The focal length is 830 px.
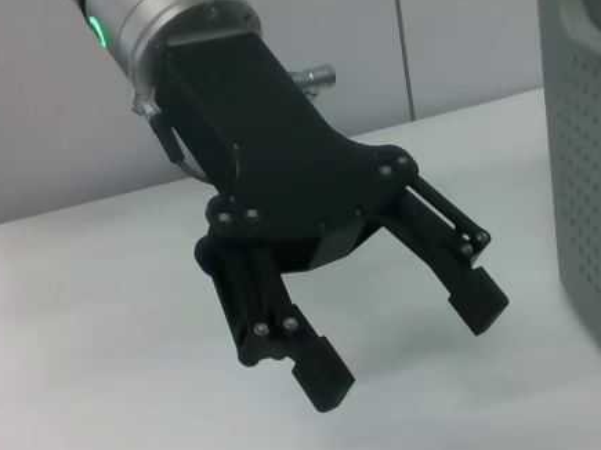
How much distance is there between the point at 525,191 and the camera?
1.821 feet

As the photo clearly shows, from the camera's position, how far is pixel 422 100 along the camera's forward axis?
0.719m

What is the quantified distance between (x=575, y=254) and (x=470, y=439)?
0.339ft

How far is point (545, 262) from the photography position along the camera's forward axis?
1.541ft

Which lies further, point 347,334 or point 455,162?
point 455,162

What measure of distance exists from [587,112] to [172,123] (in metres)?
0.167

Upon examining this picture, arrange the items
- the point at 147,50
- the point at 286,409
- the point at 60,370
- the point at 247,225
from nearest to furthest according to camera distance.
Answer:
the point at 247,225
the point at 147,50
the point at 286,409
the point at 60,370

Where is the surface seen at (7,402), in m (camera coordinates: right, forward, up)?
(-0.154, 0.449, -0.094)

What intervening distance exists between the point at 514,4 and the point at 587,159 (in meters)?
0.385

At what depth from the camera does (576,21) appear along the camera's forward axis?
1.061 ft

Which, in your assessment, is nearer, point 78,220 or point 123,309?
point 123,309

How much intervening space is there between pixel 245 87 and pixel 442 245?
0.096 m

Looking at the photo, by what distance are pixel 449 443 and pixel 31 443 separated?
0.670ft

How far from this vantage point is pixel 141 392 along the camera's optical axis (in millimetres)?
433

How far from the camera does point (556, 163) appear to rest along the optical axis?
15.30 inches

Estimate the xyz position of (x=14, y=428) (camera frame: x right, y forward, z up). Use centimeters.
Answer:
(-14.3, 42.7, -10.3)

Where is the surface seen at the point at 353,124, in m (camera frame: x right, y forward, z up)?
(0.045, 0.720, 0.086)

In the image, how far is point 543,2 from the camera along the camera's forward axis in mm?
351

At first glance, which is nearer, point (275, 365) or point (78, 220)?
point (275, 365)

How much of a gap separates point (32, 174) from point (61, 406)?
31.0cm

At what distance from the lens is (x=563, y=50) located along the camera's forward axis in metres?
0.346

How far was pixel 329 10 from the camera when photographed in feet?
2.215

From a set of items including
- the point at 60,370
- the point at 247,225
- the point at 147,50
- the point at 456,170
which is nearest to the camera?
the point at 247,225
